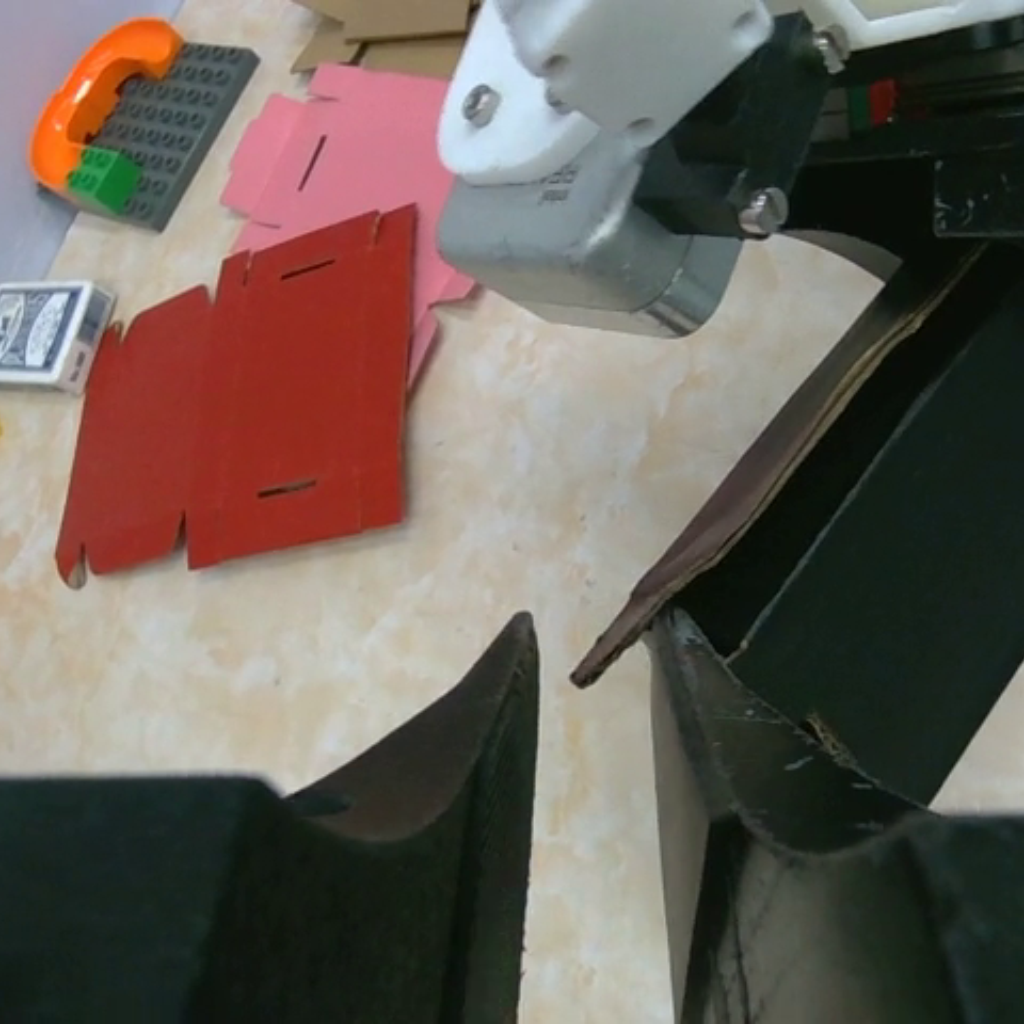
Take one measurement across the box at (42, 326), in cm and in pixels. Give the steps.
Physical span ≈ 6.6 cm
Edges: (20, 387), (59, 283)
Apparent span = √((59 − 20)² + (387 − 283)²) = 111 px
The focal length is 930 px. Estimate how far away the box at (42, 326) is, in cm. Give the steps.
Depth = focal length × physical span / apparent span = 930 × 6.6 / 111 = 55.3 cm
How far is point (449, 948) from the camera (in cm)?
7.0
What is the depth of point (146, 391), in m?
0.50
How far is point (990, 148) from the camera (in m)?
0.13
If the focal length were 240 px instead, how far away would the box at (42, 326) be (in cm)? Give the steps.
Depth = focal length × physical span / apparent span = 240 × 6.6 / 111 = 14.3 cm
